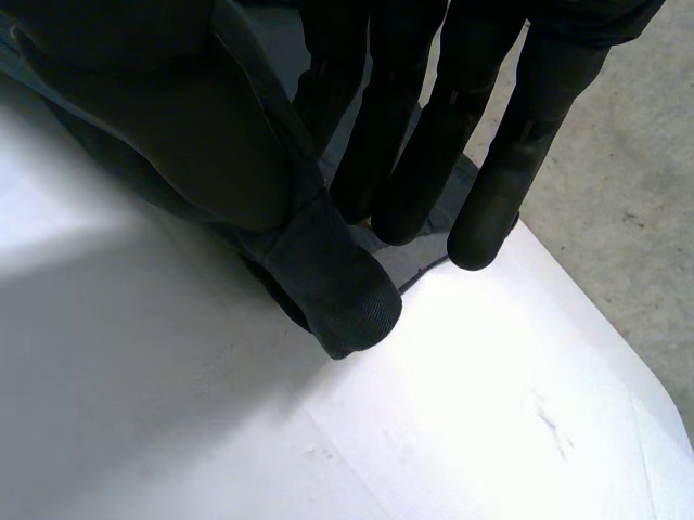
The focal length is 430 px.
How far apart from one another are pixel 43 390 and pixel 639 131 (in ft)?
2.108

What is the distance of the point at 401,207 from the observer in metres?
0.130

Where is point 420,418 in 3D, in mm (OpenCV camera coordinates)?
(36, 76, 199)

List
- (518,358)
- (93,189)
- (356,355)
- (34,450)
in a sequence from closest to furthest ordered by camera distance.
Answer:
(34,450) → (93,189) → (356,355) → (518,358)

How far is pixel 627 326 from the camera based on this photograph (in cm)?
59.7

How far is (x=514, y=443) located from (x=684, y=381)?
1.680ft

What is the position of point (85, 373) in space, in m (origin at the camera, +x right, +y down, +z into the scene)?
(-0.071, 0.032, 0.117)

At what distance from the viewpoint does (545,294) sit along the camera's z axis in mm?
466

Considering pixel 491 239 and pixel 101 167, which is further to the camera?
pixel 101 167

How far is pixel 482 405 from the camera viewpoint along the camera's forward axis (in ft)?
0.790

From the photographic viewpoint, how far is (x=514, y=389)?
10.95 inches

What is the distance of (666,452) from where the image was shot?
1.358 feet

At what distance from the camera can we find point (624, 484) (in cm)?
30.2

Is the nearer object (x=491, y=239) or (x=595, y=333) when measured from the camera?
(x=491, y=239)

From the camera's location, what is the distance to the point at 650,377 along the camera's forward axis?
569 millimetres

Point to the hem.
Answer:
[347, 294]

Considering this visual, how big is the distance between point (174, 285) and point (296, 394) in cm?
6.1

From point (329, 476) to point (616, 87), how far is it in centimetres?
58.8
